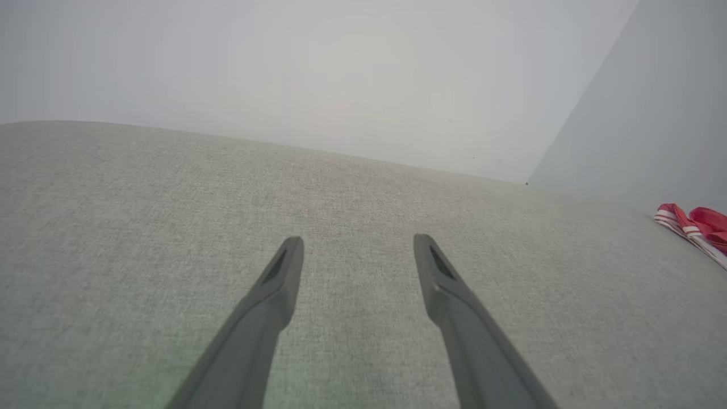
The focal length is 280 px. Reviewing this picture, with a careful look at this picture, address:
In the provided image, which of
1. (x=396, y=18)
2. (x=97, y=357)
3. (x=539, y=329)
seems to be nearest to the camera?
(x=97, y=357)

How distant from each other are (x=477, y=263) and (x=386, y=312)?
8.1 centimetres

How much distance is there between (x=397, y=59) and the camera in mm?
449

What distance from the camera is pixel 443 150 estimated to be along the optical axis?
0.542m

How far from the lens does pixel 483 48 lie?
1.487ft

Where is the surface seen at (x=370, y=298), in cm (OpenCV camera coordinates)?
(0.5, 5.5, 15.0)

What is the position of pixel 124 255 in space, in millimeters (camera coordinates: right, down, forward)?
(-128, 32, 147)

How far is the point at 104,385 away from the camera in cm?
10.1

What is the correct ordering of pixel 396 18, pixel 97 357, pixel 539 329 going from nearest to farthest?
pixel 97 357 < pixel 539 329 < pixel 396 18

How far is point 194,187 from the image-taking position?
201 millimetres

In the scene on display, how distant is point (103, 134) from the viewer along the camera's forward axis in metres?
0.248

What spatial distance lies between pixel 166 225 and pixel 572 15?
2.014 ft

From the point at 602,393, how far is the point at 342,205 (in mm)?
182

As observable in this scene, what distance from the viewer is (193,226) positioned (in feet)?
0.560

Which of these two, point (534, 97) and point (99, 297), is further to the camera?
point (534, 97)

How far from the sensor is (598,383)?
13.5 centimetres

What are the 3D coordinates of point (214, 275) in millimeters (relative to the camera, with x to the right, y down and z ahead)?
(-78, 42, 146)

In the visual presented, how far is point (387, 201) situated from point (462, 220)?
63 millimetres

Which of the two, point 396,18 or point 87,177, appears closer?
point 87,177

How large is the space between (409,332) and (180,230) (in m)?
0.144

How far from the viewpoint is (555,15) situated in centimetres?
42.8

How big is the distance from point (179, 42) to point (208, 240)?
0.387 metres

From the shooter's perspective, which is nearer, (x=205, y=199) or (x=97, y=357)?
(x=97, y=357)
